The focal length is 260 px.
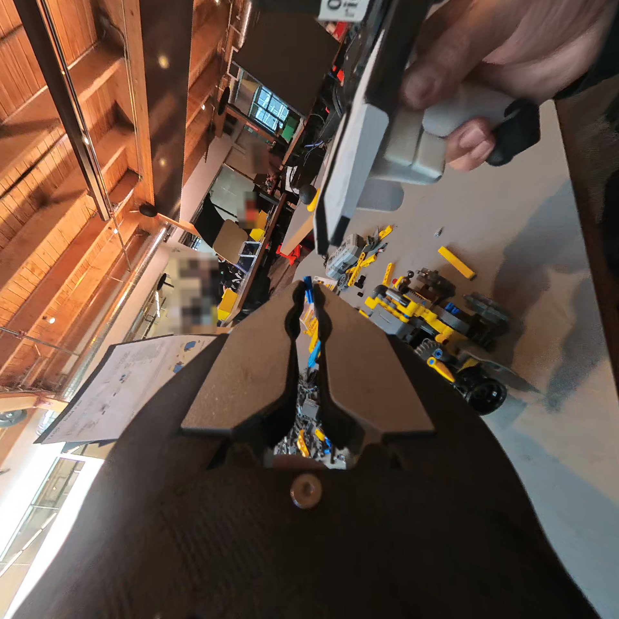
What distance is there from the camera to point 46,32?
7.454ft

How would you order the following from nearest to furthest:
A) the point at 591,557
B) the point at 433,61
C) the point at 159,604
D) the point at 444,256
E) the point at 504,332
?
the point at 159,604
the point at 433,61
the point at 591,557
the point at 504,332
the point at 444,256

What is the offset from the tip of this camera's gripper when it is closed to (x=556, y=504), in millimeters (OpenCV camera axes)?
(150, 133, 5)

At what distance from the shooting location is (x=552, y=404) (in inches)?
7.01

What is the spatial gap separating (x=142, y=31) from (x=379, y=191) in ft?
16.982

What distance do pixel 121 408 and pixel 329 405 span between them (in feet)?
2.286

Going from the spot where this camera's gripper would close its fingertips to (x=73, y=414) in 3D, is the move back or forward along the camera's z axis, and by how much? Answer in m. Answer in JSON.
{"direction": "forward", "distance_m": 0.453}

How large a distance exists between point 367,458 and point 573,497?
18.8cm

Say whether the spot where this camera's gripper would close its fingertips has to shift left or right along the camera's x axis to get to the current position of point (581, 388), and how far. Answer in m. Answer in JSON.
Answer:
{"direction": "right", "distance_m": 0.177}

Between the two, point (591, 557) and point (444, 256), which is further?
point (444, 256)

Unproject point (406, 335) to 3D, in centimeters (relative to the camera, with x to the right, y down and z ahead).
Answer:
(8.7, 2.3, 23.4)

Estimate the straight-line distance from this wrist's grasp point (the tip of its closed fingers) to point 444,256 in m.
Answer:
0.237

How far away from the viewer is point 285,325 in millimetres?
99

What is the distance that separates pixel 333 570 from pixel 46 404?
7028 mm

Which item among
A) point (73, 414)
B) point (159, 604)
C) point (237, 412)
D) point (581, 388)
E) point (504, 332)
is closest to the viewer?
point (159, 604)

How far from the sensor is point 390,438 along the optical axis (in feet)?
0.206

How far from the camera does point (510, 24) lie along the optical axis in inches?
4.68

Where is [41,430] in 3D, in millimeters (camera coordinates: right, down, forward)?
(-5059, 2282, 4895)

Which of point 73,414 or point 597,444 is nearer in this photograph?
point 597,444

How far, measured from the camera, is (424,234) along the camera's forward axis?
38.2 cm

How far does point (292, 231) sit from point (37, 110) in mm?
4143

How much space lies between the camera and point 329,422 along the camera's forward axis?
0.073 metres

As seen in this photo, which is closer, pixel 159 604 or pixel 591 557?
pixel 159 604

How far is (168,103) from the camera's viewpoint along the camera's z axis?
412.9cm

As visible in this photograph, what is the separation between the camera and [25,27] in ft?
7.154

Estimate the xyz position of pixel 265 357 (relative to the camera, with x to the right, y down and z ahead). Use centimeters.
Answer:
(-1.4, 1.6, 8.5)
